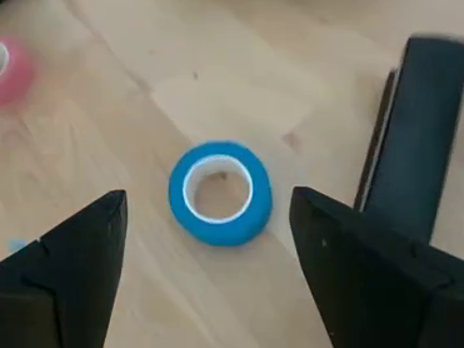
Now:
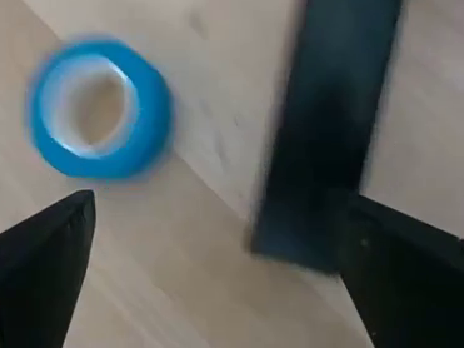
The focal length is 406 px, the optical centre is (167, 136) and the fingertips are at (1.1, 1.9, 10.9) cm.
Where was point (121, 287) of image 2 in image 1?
[217, 329]
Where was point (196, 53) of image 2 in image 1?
[292, 163]
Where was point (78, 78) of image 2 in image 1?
[209, 166]
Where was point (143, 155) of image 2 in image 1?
[252, 229]
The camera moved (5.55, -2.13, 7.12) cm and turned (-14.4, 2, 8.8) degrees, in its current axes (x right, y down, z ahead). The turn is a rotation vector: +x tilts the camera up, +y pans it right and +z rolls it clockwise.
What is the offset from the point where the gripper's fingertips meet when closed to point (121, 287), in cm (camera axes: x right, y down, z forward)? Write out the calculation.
In image 1: (217, 329)
Lens distortion: small
Without the rotation = (217, 329) rotated by (14.4, -2, -8.8) degrees = (218, 207)
Shift in x = 218 - 121 = 97 px
Pixels from centre = 218 - 167 = 51 px
Depth = (focal length * move right - pixels from centre * move ahead) / shift = (406 * 5.55 - 51 * 7.12) / 97 = (2253.3 - 363.12) / 97 = 1890.18 / 97 = 19.5 cm
Right of the camera = (x - centre x) * depth / focal length = (121 - 167) * 19.5 / 406 = -2.2 cm
Down from the camera = (y - centre y) * depth / focal length = (287 - 136) * 19.5 / 406 = 7.3 cm
From the fingertips = (right, down, depth) - fingertips = (-2.2, 7.3, 19.5) - (1.1, 1.9, 10.9) = (-3.3, 5.4, 8.6) cm
Between the fingers? no
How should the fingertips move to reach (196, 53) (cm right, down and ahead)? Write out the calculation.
In image 1: (292, 163)
Lens distortion: small
Without the rotation = (292, 163) rotated by (14.4, -2, -8.8) degrees = (274, 42)
Shift in x = 274 - 196 = 78 px
Pixels from centre = 274 - 167 = 107 px
Depth = (focal length * move right - pixels from centre * move ahead) / shift = (406 * 5.55 - 107 * 7.12) / 78 = (2253.3 - 761.84) / 78 = 1491.46 / 78 = 19.1 cm
Right of the camera = (x - centre x) * depth / focal length = (196 - 167) * 19.1 / 406 = 1.4 cm
Down from the camera = (y - centre y) * depth / focal length = (53 - 136) * 19.1 / 406 = -3.9 cm
From the fingertips = (right, down, depth) - fingertips = (1.4, -3.9, 19.1) - (1.1, 1.9, 10.9) = (0.3, -5.8, 8.2) cm
Between the fingers? no
